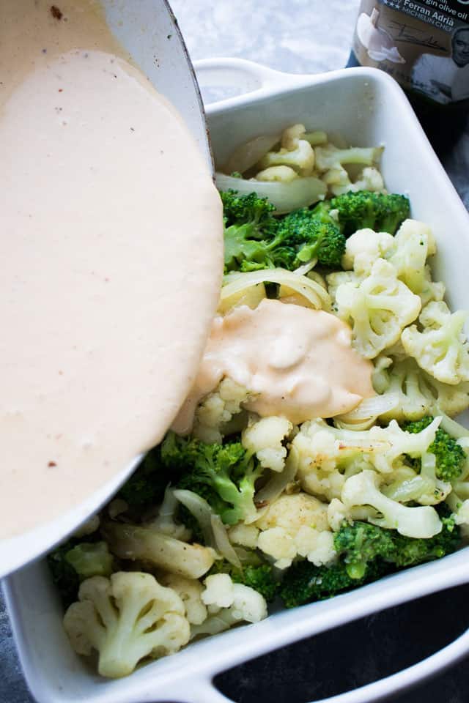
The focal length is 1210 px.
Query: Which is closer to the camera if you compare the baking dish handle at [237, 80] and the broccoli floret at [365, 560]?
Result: the broccoli floret
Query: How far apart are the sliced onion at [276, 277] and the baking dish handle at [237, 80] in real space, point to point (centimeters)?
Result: 12.0 cm
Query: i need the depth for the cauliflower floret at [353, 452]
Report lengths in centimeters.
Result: 53.9 cm
